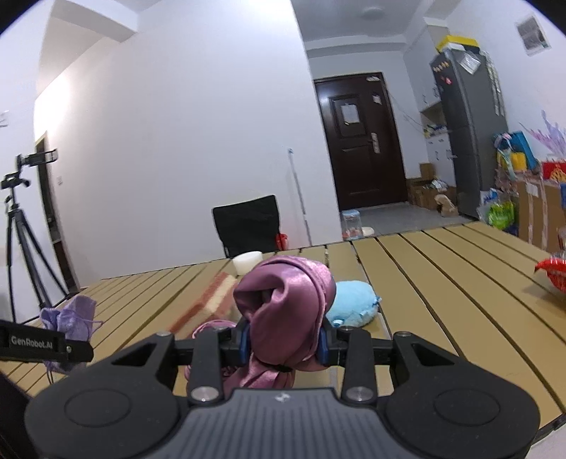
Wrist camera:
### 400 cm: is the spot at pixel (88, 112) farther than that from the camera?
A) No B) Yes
A) No

